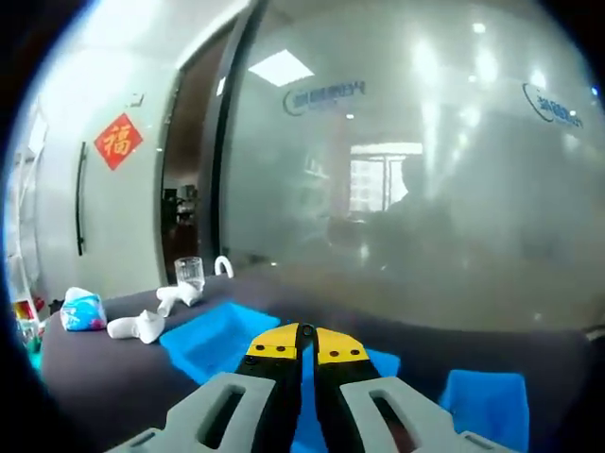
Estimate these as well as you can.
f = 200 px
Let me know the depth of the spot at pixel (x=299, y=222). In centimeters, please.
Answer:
50.3 cm
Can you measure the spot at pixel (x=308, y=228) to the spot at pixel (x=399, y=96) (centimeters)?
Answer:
37.5 cm
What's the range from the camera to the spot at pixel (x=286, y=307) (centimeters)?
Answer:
43.8 cm
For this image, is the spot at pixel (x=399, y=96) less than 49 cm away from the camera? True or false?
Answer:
True
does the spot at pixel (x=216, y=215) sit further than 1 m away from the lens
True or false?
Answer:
False
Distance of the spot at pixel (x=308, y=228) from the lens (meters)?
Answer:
0.490 m
